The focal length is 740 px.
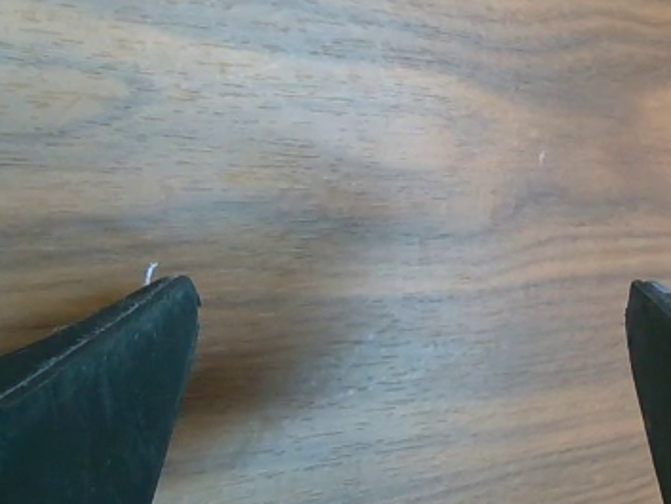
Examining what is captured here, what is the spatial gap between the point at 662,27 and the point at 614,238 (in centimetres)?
7.1

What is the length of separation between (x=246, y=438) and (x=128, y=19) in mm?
101

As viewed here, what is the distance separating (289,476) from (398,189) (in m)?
0.077

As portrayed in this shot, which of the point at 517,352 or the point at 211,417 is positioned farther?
the point at 517,352

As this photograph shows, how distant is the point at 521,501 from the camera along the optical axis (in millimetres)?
219

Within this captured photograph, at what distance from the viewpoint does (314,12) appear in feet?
0.596

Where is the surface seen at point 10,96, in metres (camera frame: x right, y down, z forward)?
(-0.067, -0.033, 0.162)

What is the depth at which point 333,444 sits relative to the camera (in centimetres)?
19.6

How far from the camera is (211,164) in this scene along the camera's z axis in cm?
17.8

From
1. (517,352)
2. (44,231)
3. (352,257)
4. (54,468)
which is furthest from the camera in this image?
(517,352)

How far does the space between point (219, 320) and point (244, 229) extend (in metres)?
0.022

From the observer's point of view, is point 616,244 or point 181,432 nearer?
point 181,432

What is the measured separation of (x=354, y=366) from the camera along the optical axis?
0.196 m

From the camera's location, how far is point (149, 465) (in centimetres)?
13.6

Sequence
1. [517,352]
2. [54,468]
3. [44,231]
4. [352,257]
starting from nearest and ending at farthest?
[54,468] → [44,231] → [352,257] → [517,352]

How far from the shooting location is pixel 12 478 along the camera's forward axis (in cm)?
9.5

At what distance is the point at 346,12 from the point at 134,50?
52 mm

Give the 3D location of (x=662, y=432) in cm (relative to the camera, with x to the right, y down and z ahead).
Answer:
(5.6, 3.1, 12.4)

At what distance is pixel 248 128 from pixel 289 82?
0.015m

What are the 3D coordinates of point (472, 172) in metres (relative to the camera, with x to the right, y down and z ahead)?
(0.038, -0.022, 0.202)

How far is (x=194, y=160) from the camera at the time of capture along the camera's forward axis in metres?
0.176

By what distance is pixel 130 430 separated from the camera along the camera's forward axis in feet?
0.417
